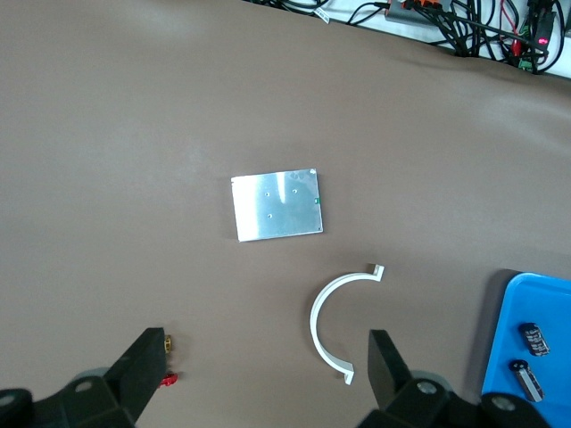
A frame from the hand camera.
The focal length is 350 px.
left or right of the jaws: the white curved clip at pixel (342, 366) right
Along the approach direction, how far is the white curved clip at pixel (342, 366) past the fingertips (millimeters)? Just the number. 378
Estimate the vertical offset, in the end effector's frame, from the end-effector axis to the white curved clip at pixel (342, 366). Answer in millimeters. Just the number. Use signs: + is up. -213
